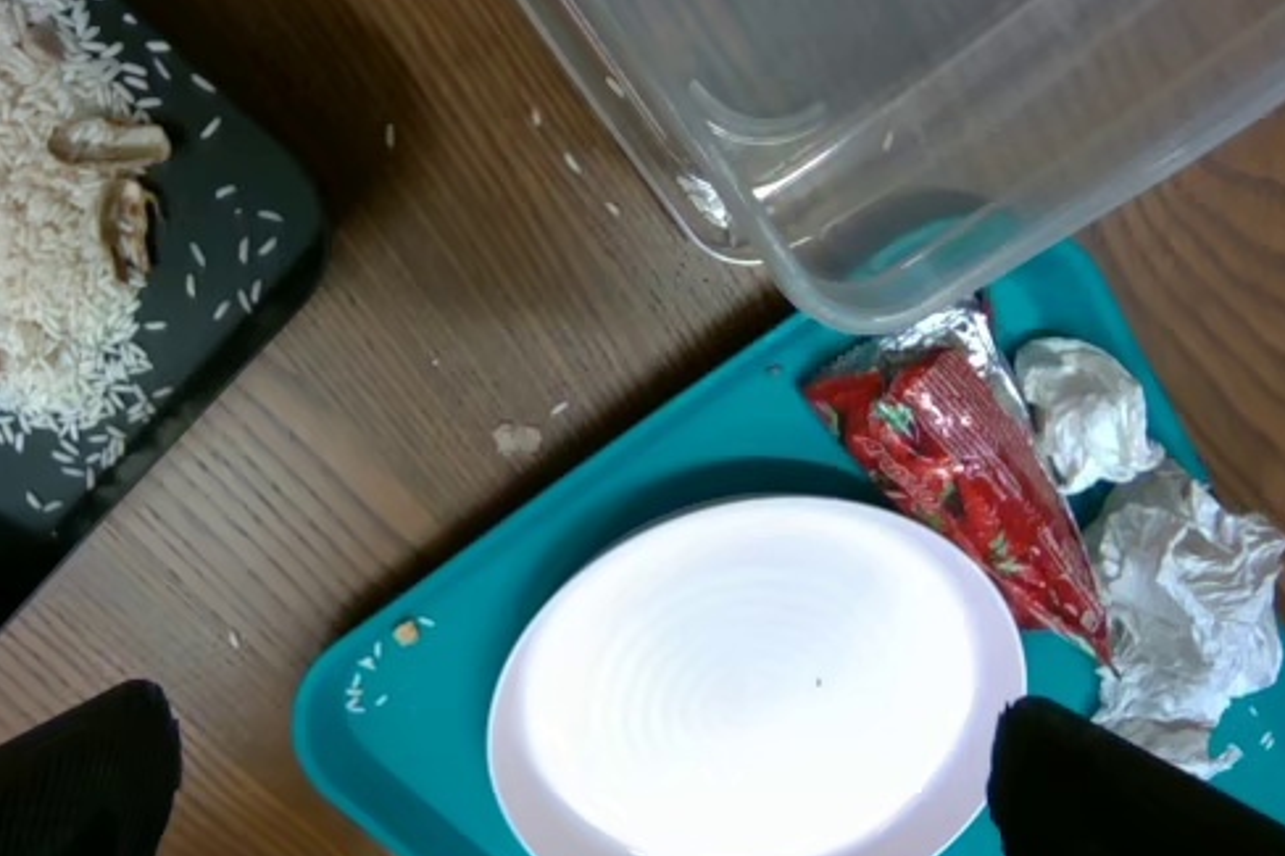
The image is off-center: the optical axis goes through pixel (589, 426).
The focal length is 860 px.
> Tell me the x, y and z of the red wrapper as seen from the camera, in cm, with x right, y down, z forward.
[9.8, 0.1, 24.7]
